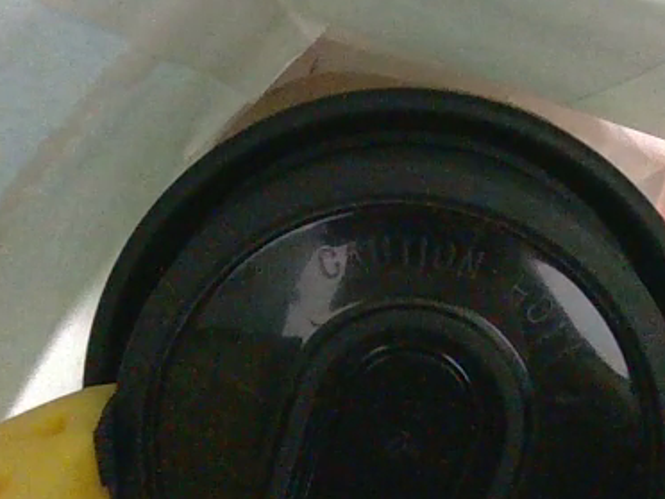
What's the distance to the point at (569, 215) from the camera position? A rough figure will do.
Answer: 84 millimetres
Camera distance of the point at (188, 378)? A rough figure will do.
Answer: 87 millimetres
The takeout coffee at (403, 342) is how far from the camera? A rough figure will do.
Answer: 83 millimetres
